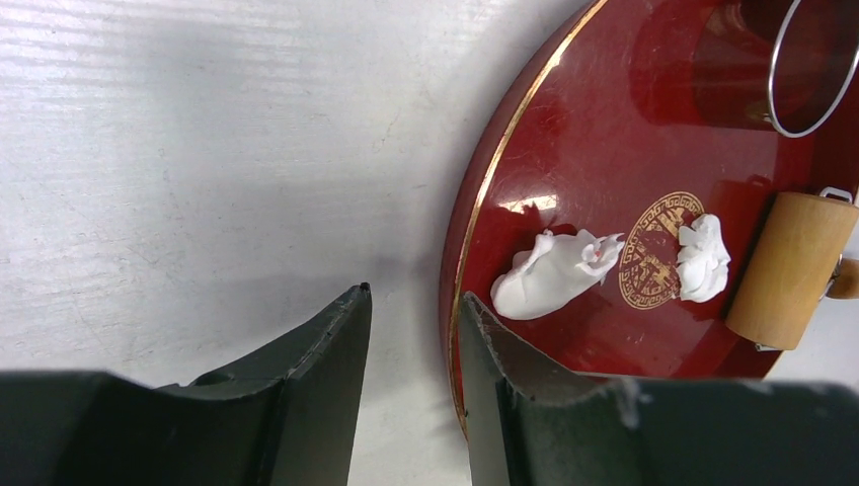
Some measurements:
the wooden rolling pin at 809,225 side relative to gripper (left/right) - Right.
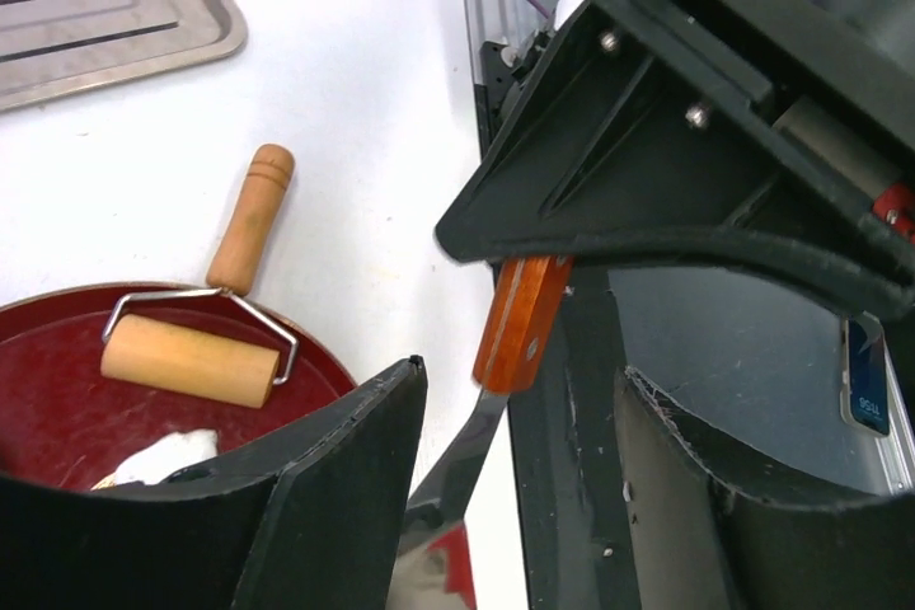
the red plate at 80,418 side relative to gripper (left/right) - Left.
